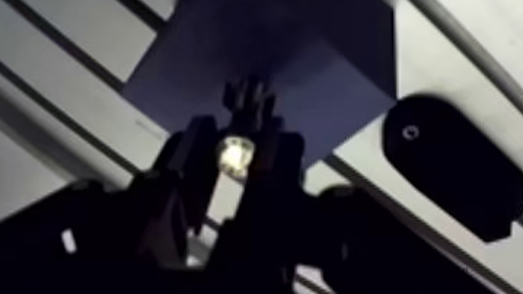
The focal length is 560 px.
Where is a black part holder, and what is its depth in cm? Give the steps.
Position in the image: (455, 166)
Opposite edges: (426, 197), (485, 133)
Apparent size = √((485 − 426)² + (197 − 133)²) = 87 px
True size ≈ 4.6 cm
Distance = focal length × true size ÷ apparent size = 560 × 4.6 ÷ 87 = 29.6 cm
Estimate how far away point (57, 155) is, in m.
0.317
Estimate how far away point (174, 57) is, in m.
0.188
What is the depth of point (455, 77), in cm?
26.8
